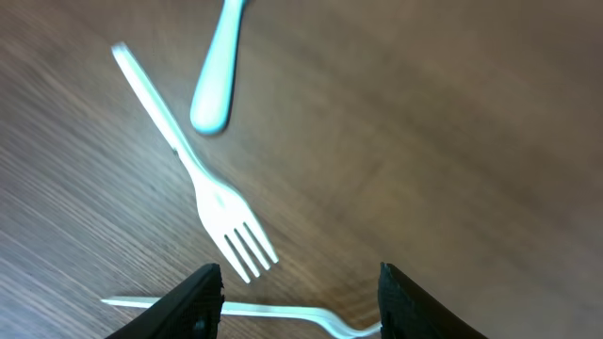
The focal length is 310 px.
Query: In this picture, the white fork @ column 229, row 220 is left of the gripper or right? Format: JSON
Result: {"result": "left"}
Query: Give the along-axis distance from the fingertip plane to the white fork @ column 229, row 220. Measure in cm. Format: JSON
Result: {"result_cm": 7.4}
